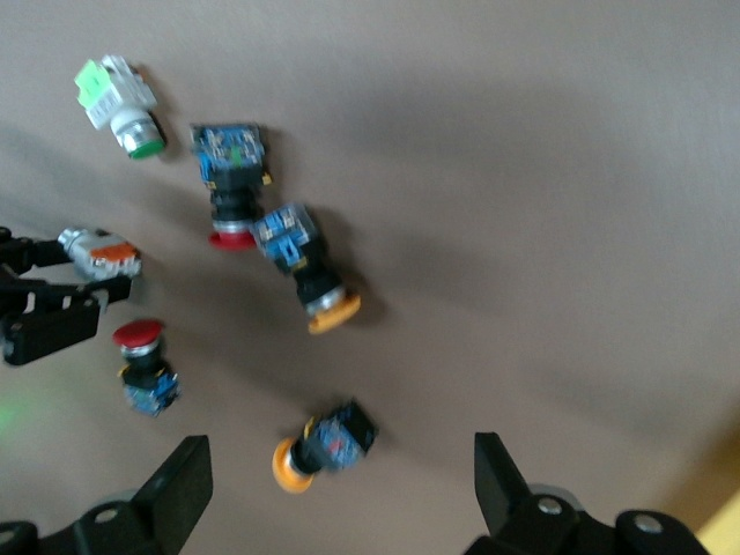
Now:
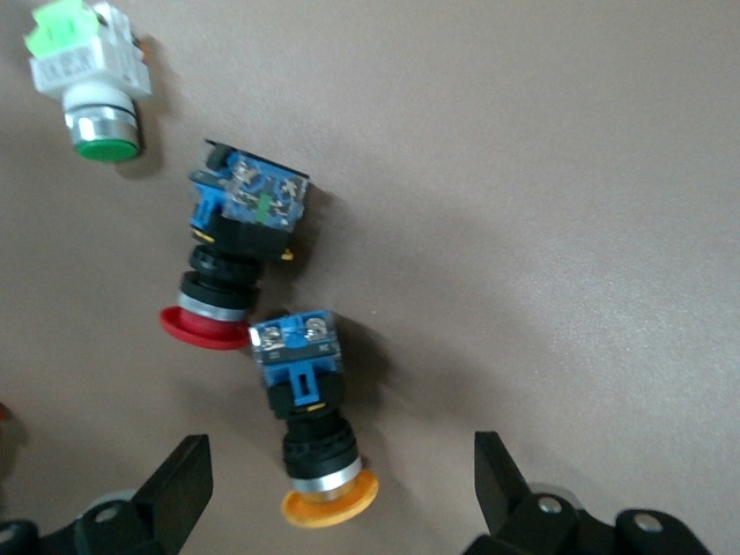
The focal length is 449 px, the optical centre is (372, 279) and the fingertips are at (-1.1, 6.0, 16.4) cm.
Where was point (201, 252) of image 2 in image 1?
[213, 196]
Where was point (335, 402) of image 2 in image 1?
[317, 256]
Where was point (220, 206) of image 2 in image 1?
[210, 165]
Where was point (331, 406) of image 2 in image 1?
[314, 259]
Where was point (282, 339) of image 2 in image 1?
[270, 228]
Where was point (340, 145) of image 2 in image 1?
[278, 90]
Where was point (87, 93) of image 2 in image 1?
[121, 119]
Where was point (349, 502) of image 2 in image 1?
[341, 307]
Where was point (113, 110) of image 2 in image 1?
[140, 124]
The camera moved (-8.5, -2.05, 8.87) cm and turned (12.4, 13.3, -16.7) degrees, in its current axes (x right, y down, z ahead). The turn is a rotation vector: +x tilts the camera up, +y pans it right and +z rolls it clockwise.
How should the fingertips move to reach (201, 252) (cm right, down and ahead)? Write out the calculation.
Same point in image 1: (213, 196)
Lens distortion: small
Corrected for the turn = (213, 196) rotated by (-12.4, -13.3, 16.7) degrees = (111, 228)
Shift in x = 111 − 201 = -90 px
Pixels from centre = 111 − 372 = -261 px
Depth = (focal length × move right − pixels from centre × move ahead) ÷ shift = (449 × (-8.5) − (-261) × 8.87) ÷ (-90) = (-3816.5 − (-2315.07)) ÷ (-90) = -1501.43 ÷ (-90) = 16.7 cm
Right of the camera = (x − centre x) × depth ÷ focal length = (201 − 372) × 16.7 ÷ 449 = -6.4 cm
Down from the camera = (y − centre y) × depth ÷ focal length = (252 − 279) × 16.7 ÷ 449 = -1.0 cm
Offset = (right, down, depth) − fingertips = (-6.4, -1.0, 16.7) − (-1.1, 6.0, 16.4) = (-5.3, -7.0, 0.3) cm
Would the fingertips close on that exact spot? no
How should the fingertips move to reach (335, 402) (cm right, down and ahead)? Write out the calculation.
Same point in image 1: (317, 256)
Lens distortion: small
Corrected for the turn = (317, 256) rotated by (-12.4, -13.3, 16.7) degrees = (201, 322)
Shift in x = 201 − 335 = -134 px
Pixels from centre = 201 − 372 = -171 px
Depth = (focal length × move right − pixels from centre × move ahead) ÷ shift = (449 × (-8.5) − (-171) × 8.87) ÷ (-134) = (-3816.5 − (-1516.77)) ÷ (-134) = -2299.73 ÷ (-134) = 17.2 cm
Right of the camera = (x − centre x) × depth ÷ focal length = (335 − 372) × 17.2 ÷ 449 = -1.4 cm
Down from the camera = (y − centre y) × depth ÷ focal length = (402 − 279) × 17.2 ÷ 449 = 4.7 cm
Offset = (right, down, depth) − fingertips = (-1.4, 4.7, 17.2) − (-1.1, 6.0, 16.4) = (-0.3, -1.3, 0.8) cm
Would the fingertips close on that exact spot? maybe
